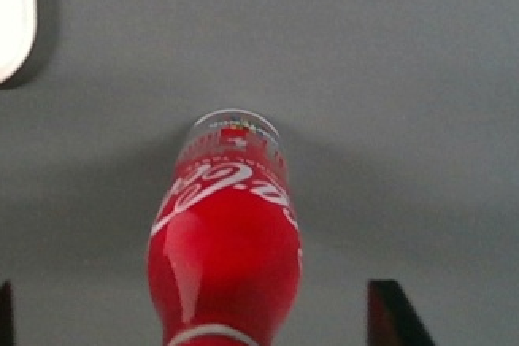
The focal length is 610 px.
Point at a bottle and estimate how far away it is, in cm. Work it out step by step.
Pixel: (222, 249)
Opposite edges: (149, 286), (297, 287)
Span in pixels = sqrt((297 - 149)**2 + (287 - 286)**2) = 148 px
Real span ~ 4.3 cm
Depth = focal length * real span / span in pixels = 610 * 4.3 / 148 = 17.7 cm
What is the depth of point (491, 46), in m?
0.290
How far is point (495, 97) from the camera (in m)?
0.294
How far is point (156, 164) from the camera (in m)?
0.302
